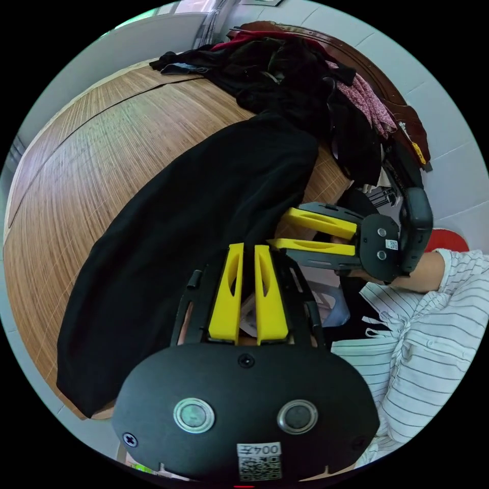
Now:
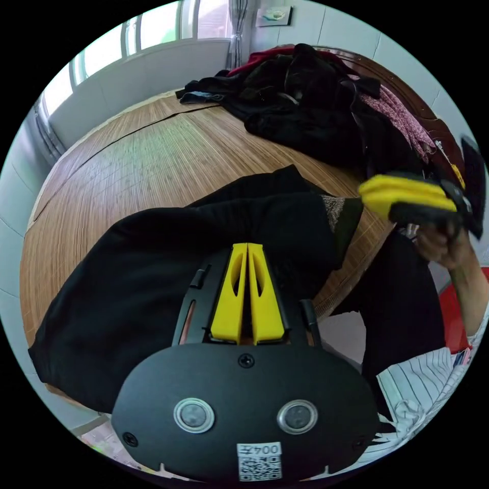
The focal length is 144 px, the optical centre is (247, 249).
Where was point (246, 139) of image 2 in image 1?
[239, 112]
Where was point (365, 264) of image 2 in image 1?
[331, 204]
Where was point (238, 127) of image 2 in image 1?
[228, 100]
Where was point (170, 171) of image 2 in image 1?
[184, 136]
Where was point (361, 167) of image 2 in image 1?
[327, 140]
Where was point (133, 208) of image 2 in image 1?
[157, 166]
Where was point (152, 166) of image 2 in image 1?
[161, 131]
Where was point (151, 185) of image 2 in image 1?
[169, 147]
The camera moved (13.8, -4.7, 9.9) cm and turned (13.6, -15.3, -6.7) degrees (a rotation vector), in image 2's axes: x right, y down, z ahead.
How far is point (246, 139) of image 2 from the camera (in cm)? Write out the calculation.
Same point in image 1: (239, 112)
Lens distortion: too large to triangulate
Depth by eye ≈ 35.4 cm
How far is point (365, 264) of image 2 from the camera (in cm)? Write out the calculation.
Same point in image 1: (331, 204)
Lens distortion: too large to triangulate
Depth by eye ≈ 23.6 cm
